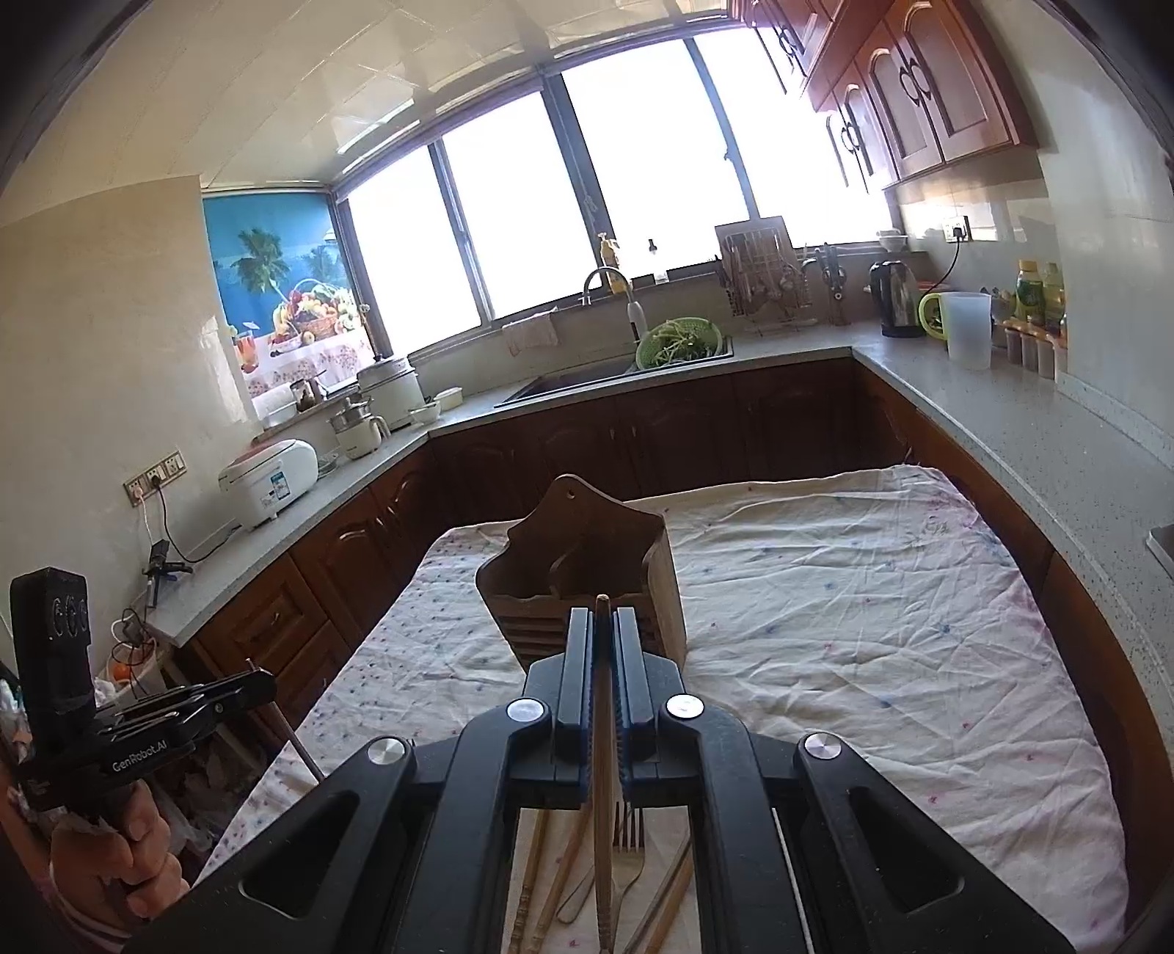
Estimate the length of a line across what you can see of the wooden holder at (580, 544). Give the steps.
Actual size ≈ 16.1 cm
Opposite edges: (477, 574), (674, 568)
Apparent size = √((674 - 477)² + (574 - 568)²) = 197 px
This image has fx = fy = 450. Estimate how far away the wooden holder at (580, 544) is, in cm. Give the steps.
Distance from the camera = focal length × actual size / apparent size = 450 × 16.1 / 197 = 36.8 cm
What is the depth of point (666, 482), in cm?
141.8
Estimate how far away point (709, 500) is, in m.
0.594
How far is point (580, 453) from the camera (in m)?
1.447
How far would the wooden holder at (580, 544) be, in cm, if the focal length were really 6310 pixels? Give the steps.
Distance from the camera = focal length × actual size / apparent size = 6310 × 16.1 / 197 = 515.7 cm
